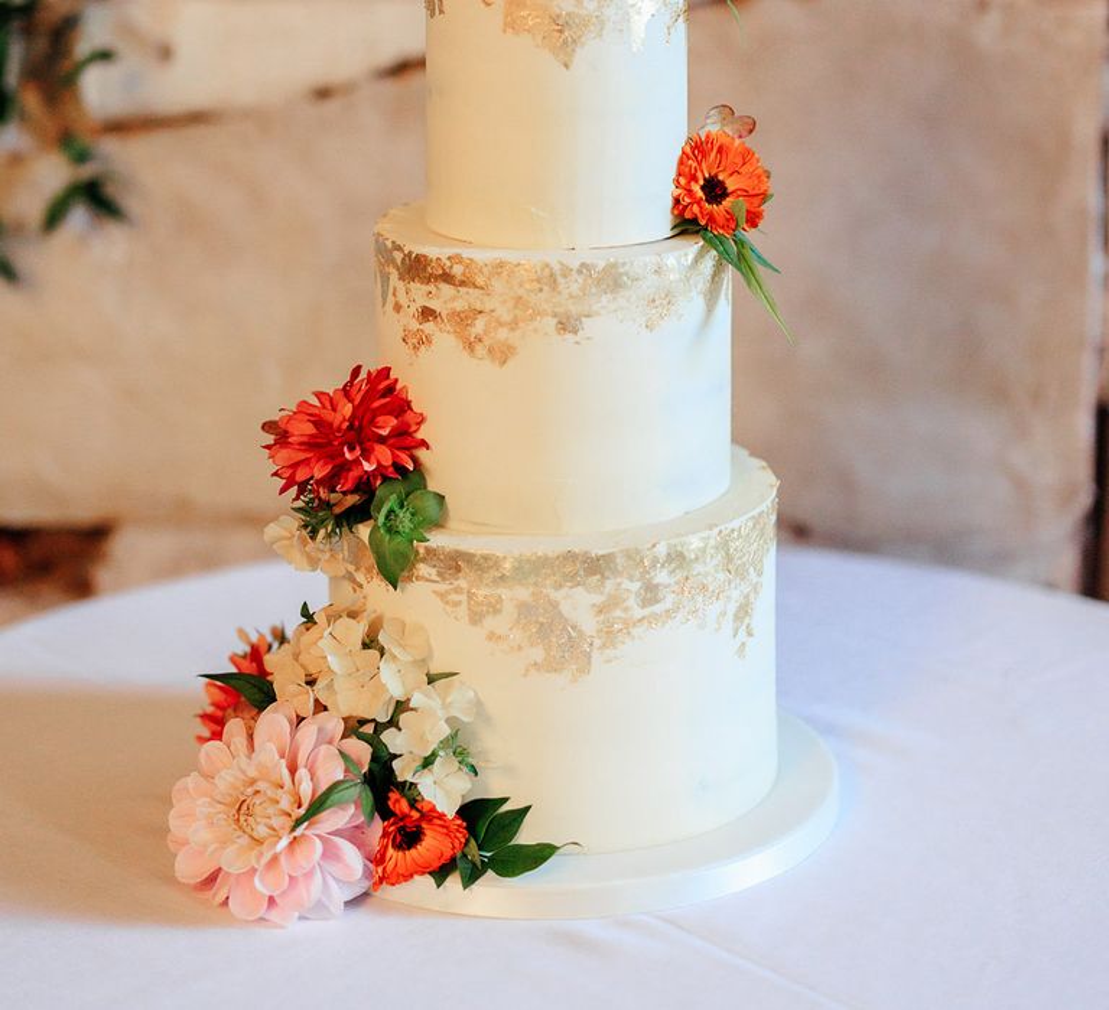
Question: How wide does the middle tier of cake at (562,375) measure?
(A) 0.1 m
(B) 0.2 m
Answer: B

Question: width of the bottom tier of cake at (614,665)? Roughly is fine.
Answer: 0.3 m

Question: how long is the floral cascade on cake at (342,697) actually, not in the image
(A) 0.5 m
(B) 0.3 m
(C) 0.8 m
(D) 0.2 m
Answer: B

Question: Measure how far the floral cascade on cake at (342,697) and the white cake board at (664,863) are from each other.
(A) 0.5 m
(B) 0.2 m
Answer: B

